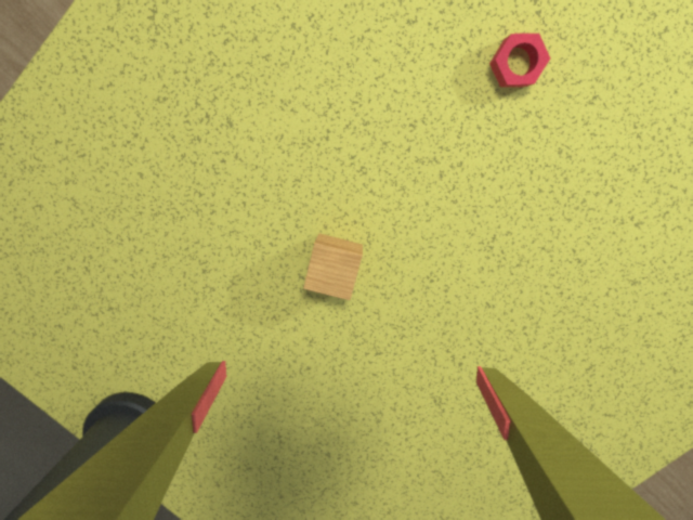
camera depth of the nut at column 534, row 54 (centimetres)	37
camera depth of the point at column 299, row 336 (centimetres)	46
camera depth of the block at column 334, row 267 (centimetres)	39
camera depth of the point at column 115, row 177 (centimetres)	42
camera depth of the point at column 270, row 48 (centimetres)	39
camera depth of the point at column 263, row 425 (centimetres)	48
